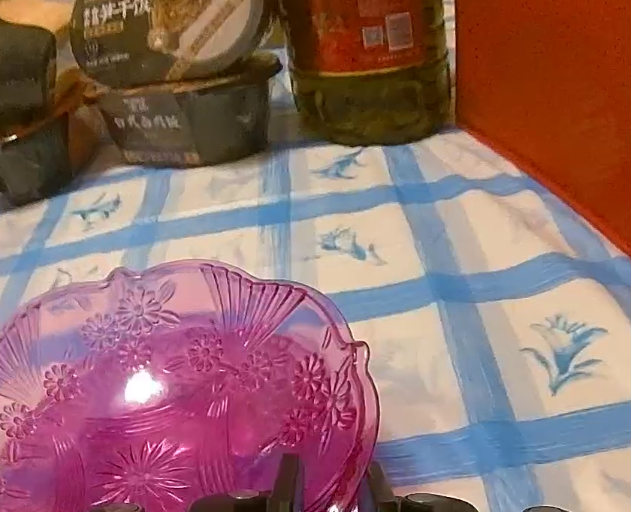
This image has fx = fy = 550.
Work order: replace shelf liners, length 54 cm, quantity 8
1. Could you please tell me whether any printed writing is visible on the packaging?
Yes, there is.
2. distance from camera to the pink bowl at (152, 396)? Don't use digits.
Eight inches
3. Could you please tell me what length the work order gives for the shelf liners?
The work order gives a length of 54 cm.
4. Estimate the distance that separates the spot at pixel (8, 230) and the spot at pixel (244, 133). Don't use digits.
Ten inches
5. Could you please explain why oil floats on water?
Oil floats because it is less dense than water and does not mix with it.
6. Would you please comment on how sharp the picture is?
The picture is somewhat soft and grainy, with the items at the back looking blurry.
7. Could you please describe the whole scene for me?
A translucent pink dish with an embossed floral pattern sits on a white tablecloth with blue stripes and blue flower motifs. Behind it are dark food containers and a clear container of yellowish-green liquid with a red label. A red-orange surface stands along the right side, and dark gripper parts show at the bottom edge.
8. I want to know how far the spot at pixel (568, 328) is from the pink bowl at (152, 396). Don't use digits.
Nine inches
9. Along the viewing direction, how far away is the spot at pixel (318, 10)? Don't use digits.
Eighteen inches
